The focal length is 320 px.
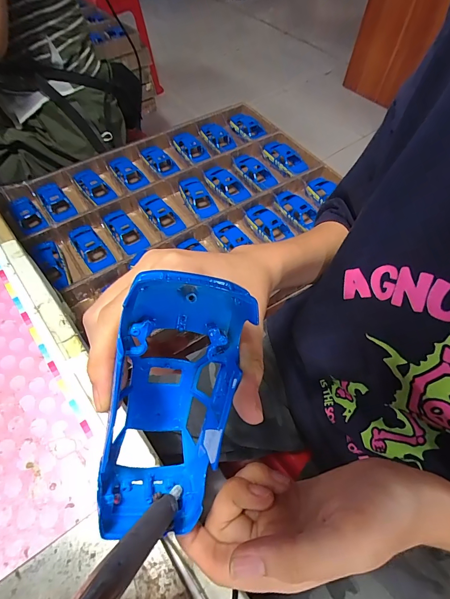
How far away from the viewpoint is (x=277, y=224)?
2.058 ft

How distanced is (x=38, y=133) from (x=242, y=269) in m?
0.737

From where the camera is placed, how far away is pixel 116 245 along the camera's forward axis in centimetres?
59.7

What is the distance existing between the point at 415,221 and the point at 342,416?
229mm

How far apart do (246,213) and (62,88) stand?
0.463m

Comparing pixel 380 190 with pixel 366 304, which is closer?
pixel 380 190

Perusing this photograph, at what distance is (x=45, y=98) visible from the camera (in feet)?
2.134

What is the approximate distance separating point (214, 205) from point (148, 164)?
199mm

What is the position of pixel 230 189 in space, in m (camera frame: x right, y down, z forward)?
(0.013, -0.248, 0.717)

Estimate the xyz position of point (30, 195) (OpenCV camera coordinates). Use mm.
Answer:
(-395, -210, 648)

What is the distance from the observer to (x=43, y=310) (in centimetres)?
28.9

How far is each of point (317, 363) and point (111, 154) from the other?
625 millimetres

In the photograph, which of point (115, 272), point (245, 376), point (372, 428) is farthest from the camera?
point (115, 272)

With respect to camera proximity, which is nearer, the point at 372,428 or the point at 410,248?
the point at 410,248

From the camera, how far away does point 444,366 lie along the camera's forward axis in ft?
0.722

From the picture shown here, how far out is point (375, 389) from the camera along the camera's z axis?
0.891 ft

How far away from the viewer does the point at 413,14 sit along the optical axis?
1.664 m

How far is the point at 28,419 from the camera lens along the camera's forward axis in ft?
0.788

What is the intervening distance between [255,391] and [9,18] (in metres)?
0.751

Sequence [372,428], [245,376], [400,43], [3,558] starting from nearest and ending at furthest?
[245,376] < [3,558] < [372,428] < [400,43]

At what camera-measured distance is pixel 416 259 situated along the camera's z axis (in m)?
0.223

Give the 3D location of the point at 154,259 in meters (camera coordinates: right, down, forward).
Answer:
(-0.034, -0.019, 0.156)

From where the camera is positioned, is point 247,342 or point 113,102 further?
point 113,102
